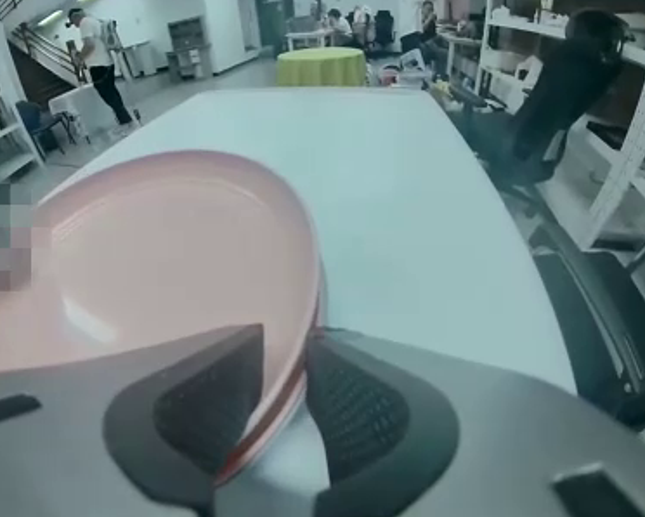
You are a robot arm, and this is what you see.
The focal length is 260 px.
Between the spot at pixel (521, 224) and the spot at pixel (61, 134), the more distant from the lens is the spot at pixel (61, 134).
Between the spot at pixel (344, 314) and the spot at pixel (286, 240), the more distant from the lens is the spot at pixel (344, 314).
Between the spot at pixel (491, 130) and the spot at pixel (326, 71), the more distant from the lens is the spot at pixel (326, 71).
